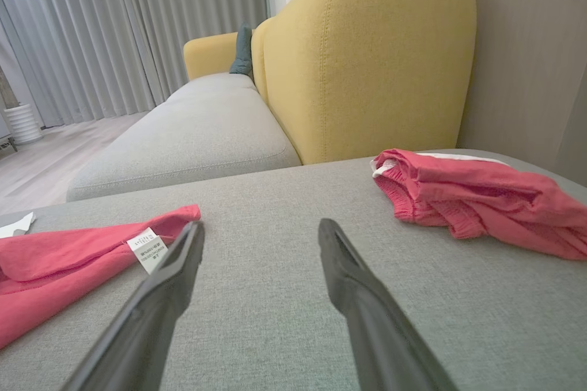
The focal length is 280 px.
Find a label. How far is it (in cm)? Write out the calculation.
Pixel: (146, 248)
Opposite edges: (137, 258), (163, 241)
Size in the image = sqrt((163 - 137)^2 + (258 - 241)^2) = 31 px
True size ≈ 2.6 cm
Distance = focal length * true size / size in the image = 280 * 2.6 / 31 = 23.5 cm
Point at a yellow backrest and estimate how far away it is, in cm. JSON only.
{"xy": [366, 63], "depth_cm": 49.3}
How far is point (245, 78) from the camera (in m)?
2.10
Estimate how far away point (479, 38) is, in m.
0.50
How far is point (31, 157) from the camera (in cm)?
242.7
